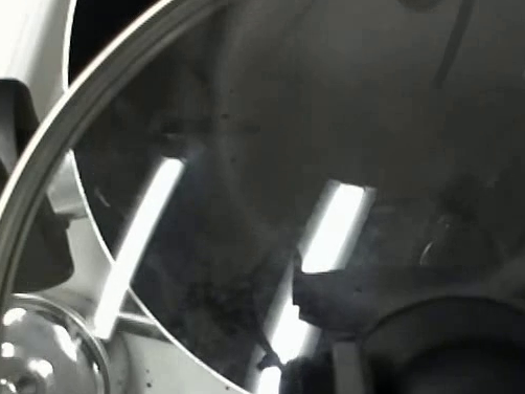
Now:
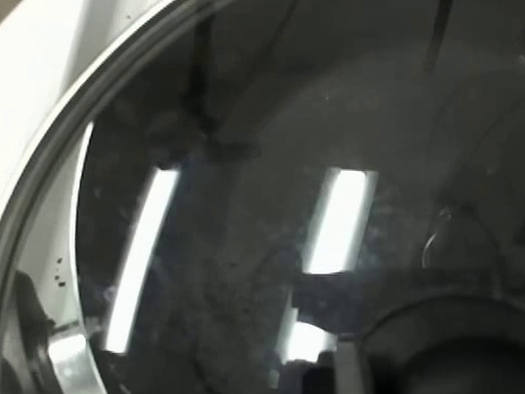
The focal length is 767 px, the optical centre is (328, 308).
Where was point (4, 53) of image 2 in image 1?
out of view
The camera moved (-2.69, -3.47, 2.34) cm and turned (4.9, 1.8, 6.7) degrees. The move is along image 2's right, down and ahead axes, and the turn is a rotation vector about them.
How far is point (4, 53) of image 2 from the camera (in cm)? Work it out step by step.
Match in image 1: out of view, so can't triangulate
Depth by eye ≈ 39.9 cm
